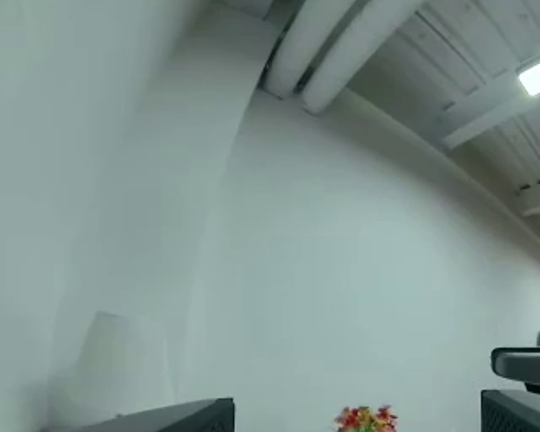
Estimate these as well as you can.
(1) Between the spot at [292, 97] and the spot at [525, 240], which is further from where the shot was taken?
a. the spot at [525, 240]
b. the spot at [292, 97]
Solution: a
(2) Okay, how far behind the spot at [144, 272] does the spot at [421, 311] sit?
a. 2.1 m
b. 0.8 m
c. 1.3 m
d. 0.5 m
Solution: d
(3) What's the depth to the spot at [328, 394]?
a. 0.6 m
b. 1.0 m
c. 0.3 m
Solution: b
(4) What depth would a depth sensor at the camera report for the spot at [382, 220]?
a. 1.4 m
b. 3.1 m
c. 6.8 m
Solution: a
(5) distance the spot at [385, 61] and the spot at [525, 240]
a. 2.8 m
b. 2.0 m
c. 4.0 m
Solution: a
